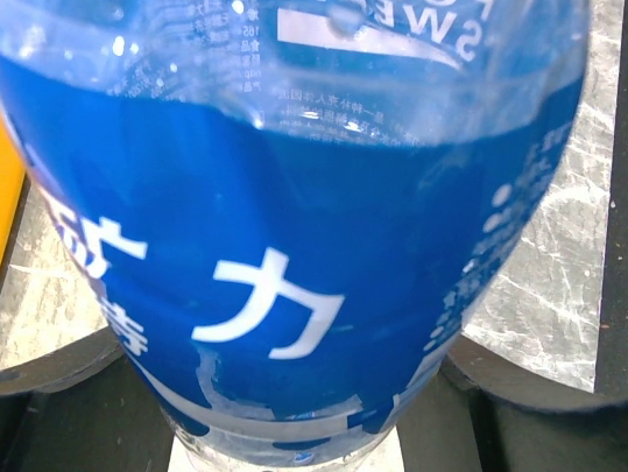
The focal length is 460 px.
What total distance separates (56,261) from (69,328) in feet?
0.17

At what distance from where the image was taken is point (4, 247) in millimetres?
336

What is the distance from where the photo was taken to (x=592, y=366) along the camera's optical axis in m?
0.23

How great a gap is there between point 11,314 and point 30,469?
0.33 metres

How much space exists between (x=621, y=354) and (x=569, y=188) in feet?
0.30

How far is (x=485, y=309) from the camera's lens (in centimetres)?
24.7

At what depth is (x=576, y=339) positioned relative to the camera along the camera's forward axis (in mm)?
232

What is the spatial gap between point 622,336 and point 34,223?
0.40m

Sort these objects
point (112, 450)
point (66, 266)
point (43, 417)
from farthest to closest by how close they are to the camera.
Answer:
point (66, 266), point (112, 450), point (43, 417)

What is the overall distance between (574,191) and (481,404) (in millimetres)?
225

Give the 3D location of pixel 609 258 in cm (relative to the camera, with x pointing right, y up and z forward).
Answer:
(16.4, -1.2, 25.2)

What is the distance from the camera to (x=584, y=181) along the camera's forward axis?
0.25 m

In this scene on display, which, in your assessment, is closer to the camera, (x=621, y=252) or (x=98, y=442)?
(x=98, y=442)

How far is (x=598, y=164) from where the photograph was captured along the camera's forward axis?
251 mm

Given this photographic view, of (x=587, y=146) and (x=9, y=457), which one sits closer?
(x=9, y=457)

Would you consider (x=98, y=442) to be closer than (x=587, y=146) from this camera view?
Yes

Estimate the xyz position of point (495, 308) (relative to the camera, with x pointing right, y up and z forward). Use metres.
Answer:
(0.098, -0.039, 0.246)

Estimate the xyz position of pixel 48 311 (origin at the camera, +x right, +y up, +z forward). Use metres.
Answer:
(-0.190, -0.054, 0.321)

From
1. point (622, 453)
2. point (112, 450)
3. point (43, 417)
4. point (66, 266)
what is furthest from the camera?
point (66, 266)

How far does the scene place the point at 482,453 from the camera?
68 mm

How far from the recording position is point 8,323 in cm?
32.8

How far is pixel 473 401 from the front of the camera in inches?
2.72

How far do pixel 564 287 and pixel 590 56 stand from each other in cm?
13.8
